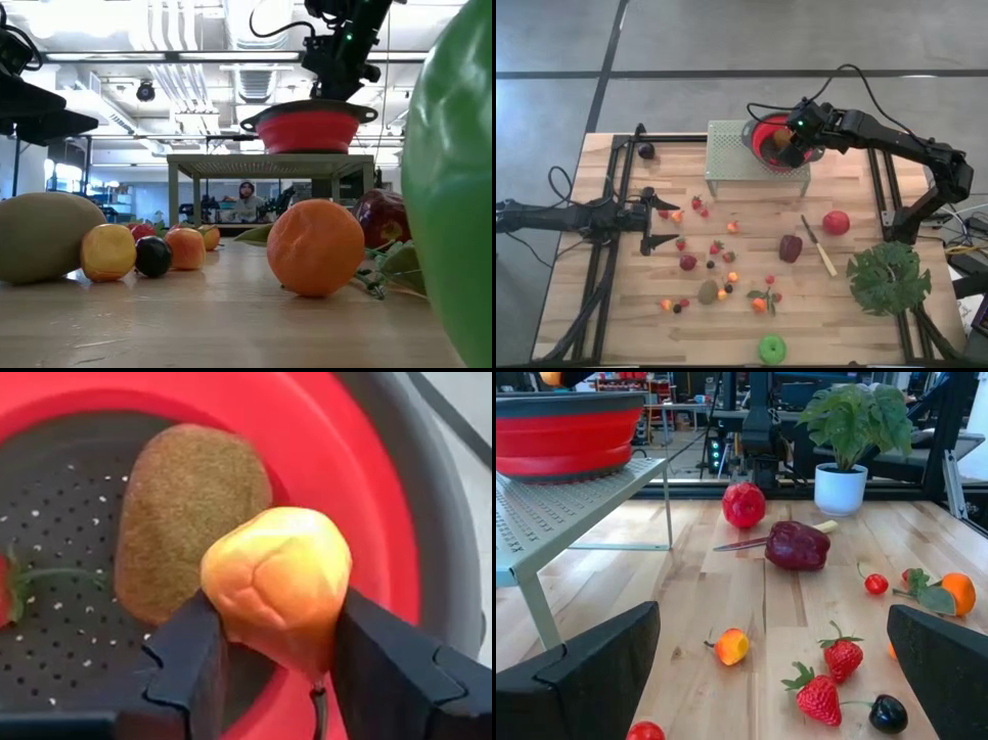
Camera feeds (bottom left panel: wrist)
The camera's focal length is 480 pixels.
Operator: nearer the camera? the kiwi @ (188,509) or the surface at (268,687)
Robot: That's the kiwi @ (188,509).
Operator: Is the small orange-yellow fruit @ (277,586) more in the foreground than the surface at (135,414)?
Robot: yes
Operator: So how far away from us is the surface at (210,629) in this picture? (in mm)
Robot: That's 84 millimeters.
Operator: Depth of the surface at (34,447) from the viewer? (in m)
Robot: Around 0.181 meters.
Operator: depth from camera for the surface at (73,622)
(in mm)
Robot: The camera is 179 millimeters from the surface at (73,622).
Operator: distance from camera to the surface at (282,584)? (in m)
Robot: It's roughly 0.088 meters from the lens.
